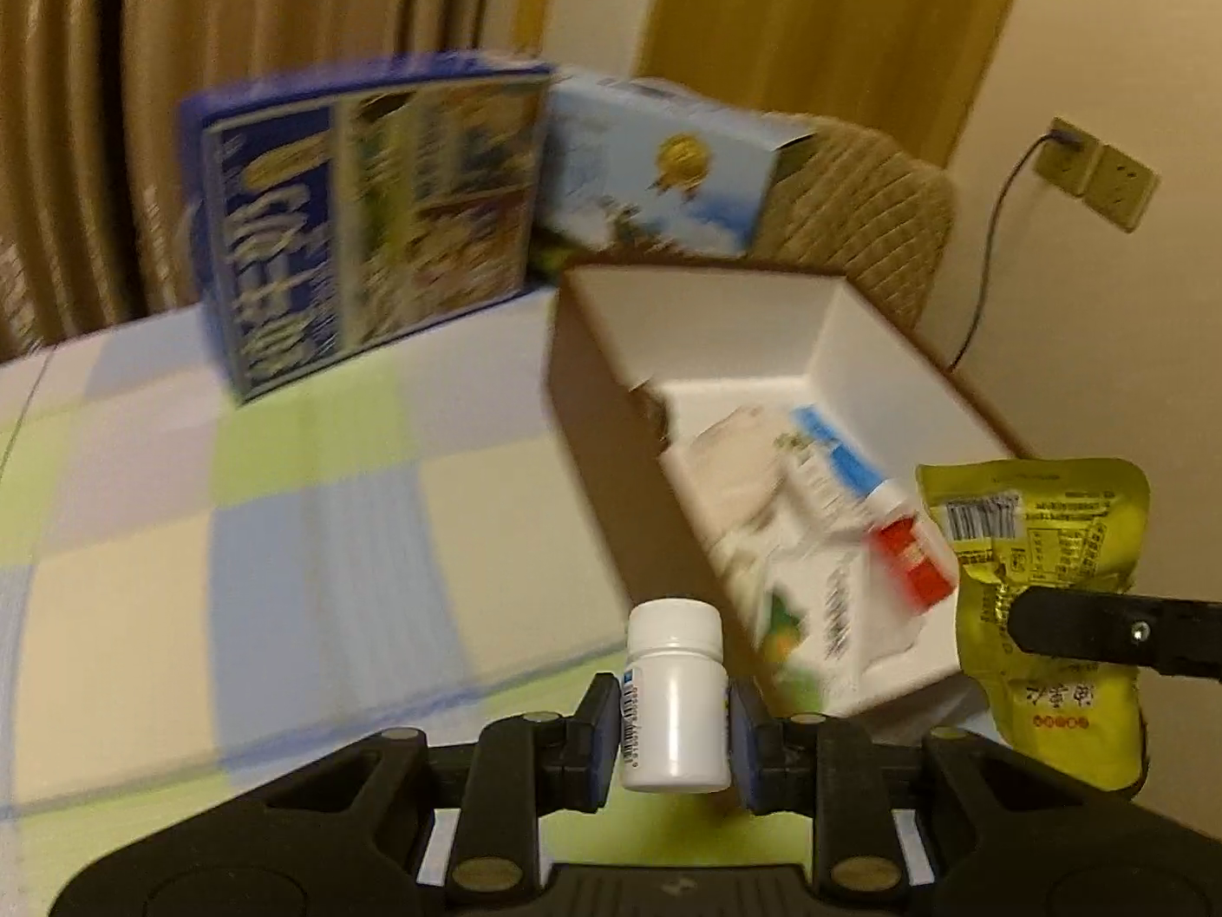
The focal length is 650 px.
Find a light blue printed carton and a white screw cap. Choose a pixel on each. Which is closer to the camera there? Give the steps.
Light blue printed carton: at (660, 173), depth ≈ 48.0 cm
White screw cap: at (676, 627), depth ≈ 15.8 cm
Comparison: 15.8 < 48.0
Closer to the camera: white screw cap
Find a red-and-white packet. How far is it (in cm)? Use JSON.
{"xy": [911, 555], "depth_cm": 41.8}
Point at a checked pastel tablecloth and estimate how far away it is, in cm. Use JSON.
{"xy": [287, 538], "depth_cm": 34.2}
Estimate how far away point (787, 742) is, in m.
0.105
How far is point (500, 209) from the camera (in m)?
0.479
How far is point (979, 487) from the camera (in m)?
0.184
